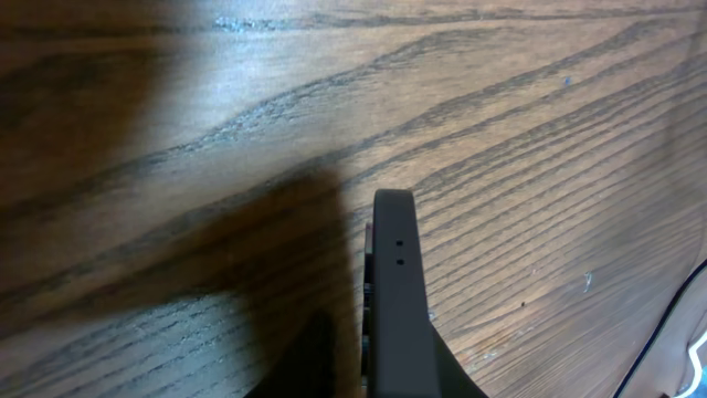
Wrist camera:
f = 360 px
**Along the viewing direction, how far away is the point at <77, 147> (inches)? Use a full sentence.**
Looking through the camera, the point at <77, 147> is about 2.6 inches away.

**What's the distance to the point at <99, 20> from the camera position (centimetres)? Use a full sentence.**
In this image, the depth of the point at <99, 20> is roughly 6.1 centimetres.

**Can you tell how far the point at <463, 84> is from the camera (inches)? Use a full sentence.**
The point at <463, 84> lies at roughly 4.2 inches from the camera.

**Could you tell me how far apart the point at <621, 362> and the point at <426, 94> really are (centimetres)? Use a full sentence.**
The point at <621, 362> and the point at <426, 94> are 36.1 centimetres apart.

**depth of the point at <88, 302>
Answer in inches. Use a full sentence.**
The estimated depth of the point at <88, 302> from the camera is 3.0 inches.

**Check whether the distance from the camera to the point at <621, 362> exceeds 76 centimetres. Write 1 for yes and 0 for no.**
0

